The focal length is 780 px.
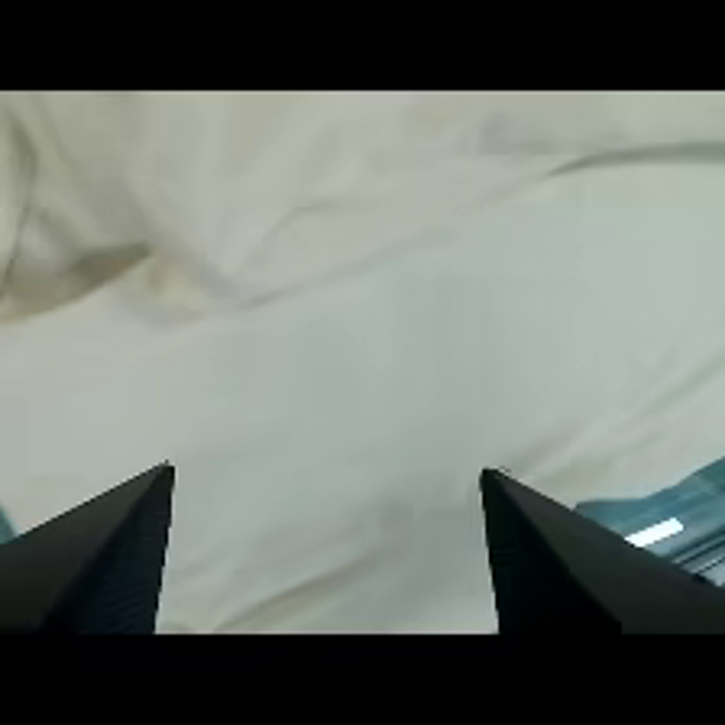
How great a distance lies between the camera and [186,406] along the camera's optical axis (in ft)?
0.81

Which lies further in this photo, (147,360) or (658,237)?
(658,237)

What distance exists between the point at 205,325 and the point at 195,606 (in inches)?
5.15

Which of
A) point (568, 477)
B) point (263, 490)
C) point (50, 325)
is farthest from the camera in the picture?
point (568, 477)

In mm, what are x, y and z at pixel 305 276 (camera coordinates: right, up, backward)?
(-10, 31, -242)

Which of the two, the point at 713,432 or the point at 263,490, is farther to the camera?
the point at 713,432

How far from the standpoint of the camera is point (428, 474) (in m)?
0.34

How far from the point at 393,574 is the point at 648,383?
0.16 metres

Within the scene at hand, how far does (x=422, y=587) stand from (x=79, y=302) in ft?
0.82

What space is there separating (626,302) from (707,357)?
0.326ft

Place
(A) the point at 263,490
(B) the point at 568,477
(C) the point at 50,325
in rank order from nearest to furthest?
(C) the point at 50,325, (A) the point at 263,490, (B) the point at 568,477

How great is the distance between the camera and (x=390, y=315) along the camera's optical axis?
0.890ft

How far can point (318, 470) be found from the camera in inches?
11.80

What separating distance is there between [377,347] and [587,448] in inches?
6.86

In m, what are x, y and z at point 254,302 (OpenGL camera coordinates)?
(-0.026, 0.022, -0.238)

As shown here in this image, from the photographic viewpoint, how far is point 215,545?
0.960 feet

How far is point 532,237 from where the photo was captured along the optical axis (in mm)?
288

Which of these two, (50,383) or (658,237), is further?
(658,237)

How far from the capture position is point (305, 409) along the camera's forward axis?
0.906 feet

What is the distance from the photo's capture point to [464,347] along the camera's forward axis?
0.994 feet

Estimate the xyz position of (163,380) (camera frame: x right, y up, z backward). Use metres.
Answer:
(-0.053, -0.002, -0.236)

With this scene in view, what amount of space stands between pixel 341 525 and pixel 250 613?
5.4 cm

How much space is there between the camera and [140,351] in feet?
0.74
